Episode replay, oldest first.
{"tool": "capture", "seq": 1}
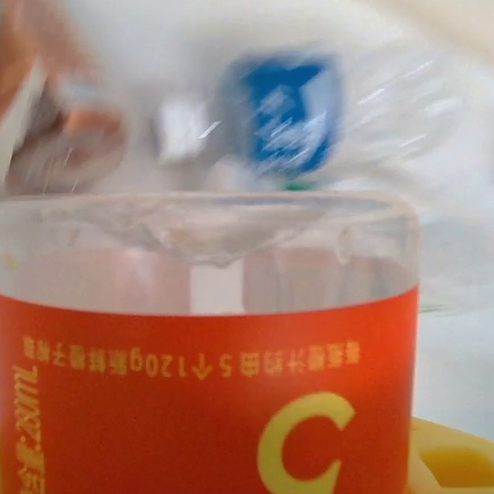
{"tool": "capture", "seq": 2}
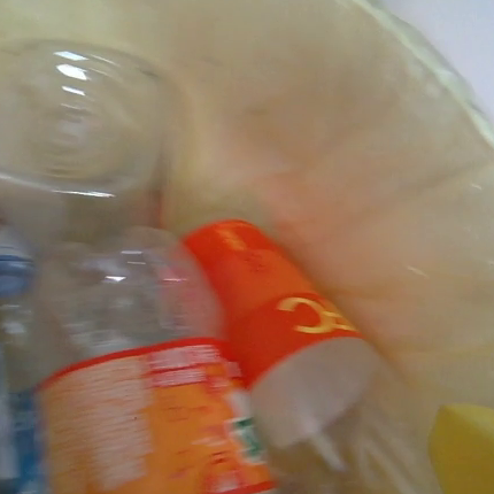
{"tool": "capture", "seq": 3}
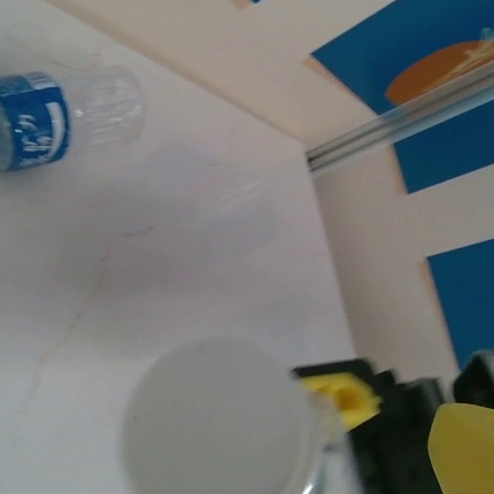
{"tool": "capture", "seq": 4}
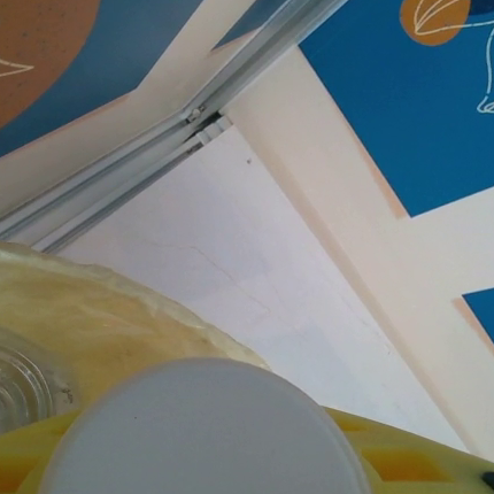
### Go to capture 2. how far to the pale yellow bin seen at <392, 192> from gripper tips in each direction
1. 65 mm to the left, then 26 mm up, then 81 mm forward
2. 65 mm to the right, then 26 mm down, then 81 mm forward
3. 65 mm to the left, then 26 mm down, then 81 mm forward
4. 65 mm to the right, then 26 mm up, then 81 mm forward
4

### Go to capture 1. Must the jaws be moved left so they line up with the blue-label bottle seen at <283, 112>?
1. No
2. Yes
1

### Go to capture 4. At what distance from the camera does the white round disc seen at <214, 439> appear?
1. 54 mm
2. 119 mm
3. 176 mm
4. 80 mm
1

